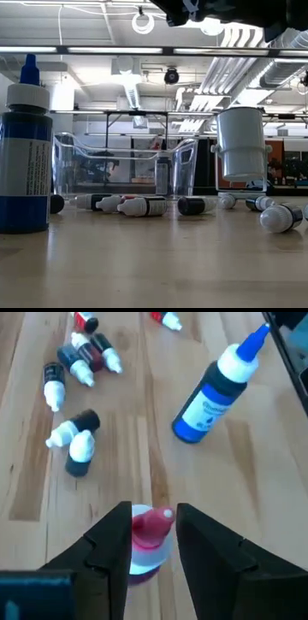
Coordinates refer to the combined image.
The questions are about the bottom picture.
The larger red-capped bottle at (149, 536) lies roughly 0.4in from the fingertips.
